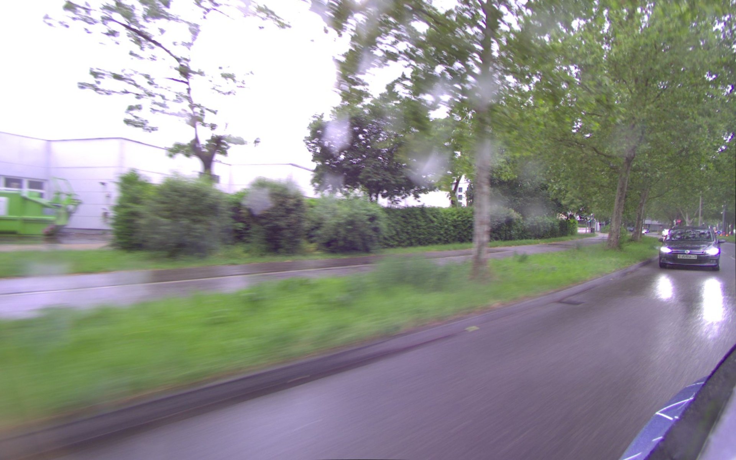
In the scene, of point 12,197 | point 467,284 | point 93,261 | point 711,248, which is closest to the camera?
point 467,284

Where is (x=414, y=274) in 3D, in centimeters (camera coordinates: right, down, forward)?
(110, 101, 814)

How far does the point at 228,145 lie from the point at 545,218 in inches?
1465

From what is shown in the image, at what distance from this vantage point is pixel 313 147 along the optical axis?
2277 cm

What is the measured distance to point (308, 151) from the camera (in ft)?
78.0

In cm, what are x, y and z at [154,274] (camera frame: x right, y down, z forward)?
(-520, 118, 949)

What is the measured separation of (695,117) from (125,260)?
20228 millimetres

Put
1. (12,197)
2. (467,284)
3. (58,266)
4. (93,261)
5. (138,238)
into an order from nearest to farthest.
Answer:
(467,284)
(58,266)
(93,261)
(138,238)
(12,197)

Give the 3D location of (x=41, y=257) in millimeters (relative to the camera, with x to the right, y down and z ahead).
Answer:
(-8816, 843, 10433)

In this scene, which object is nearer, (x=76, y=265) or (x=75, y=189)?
(x=76, y=265)

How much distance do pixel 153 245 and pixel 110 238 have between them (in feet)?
9.53

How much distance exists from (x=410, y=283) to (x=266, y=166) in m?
26.7

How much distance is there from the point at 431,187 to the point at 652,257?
38.7 ft

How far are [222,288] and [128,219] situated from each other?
815cm

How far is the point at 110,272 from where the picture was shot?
31.3 ft

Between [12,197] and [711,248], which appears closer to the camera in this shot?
[711,248]

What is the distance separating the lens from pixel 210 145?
56.5 feet

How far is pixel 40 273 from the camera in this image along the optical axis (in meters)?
8.75

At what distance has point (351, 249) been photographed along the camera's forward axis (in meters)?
15.9

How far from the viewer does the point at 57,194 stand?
2048 cm

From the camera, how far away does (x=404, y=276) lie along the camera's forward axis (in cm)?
840

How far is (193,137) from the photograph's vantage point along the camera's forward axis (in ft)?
51.9

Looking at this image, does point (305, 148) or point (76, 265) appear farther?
point (305, 148)
